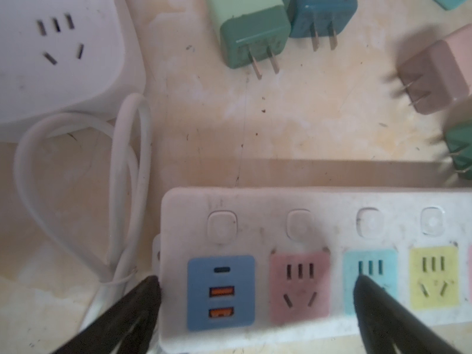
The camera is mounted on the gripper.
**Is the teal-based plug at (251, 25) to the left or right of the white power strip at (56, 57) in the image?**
right

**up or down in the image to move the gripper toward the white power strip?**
up

